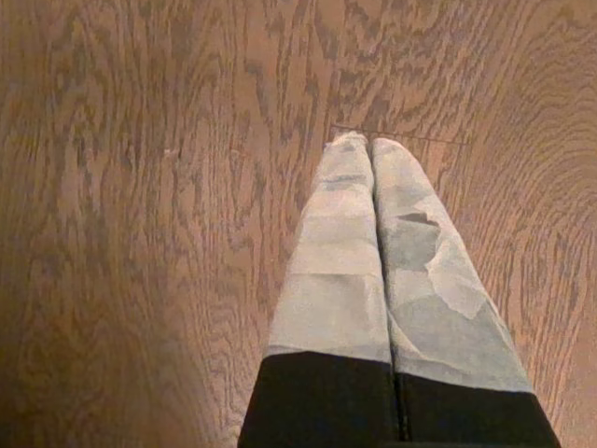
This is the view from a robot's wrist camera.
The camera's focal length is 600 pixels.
| pixel 110,21 distance from viewpoint | 51.3 centimeters. |
| pixel 190,137 z distance from camera | 52.9 centimeters. |
| pixel 107,343 depth estimate | 56.1 centimeters. |
| range pixel 110,21 to pixel 201,341 | 29.6 centimeters. |
| range to pixel 357,49 | 51.6 centimeters. |
| point-to-point distance pixel 190,137–pixel 107,343 | 20.4 centimeters. |
| pixel 533,4 depth estimate | 50.9 centimeters. |
